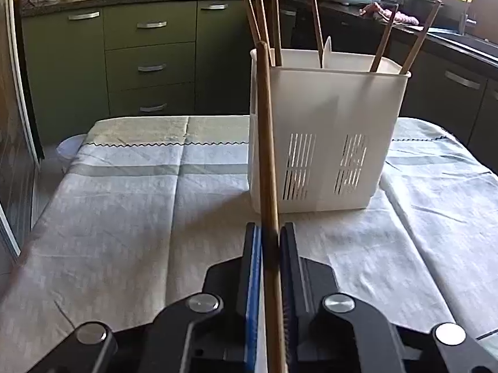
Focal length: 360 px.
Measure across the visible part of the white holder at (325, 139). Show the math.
True size ≈ 16.9 cm
Edges: (338, 51), (348, 210)
Size in the image = √((348 - 338)² + (210 - 51)²) = 159 px
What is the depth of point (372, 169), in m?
0.35
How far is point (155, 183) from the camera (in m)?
0.39
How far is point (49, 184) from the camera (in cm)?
143.6
